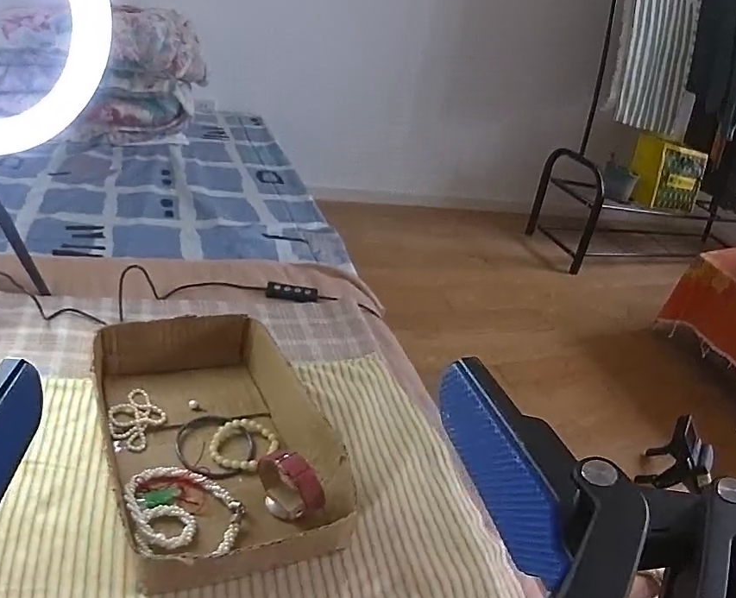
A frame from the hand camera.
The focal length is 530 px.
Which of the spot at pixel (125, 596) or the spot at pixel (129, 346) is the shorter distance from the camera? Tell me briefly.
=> The closer one is the spot at pixel (125, 596).
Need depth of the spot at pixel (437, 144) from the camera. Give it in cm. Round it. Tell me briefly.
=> 199 centimeters from the camera.
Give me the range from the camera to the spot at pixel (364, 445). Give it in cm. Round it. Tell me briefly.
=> Depth: 50 centimeters.
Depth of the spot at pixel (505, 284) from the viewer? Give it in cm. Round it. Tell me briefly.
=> I'd estimate 167 centimeters.
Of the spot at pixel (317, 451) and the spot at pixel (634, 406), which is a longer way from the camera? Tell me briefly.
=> That's the spot at pixel (634, 406).
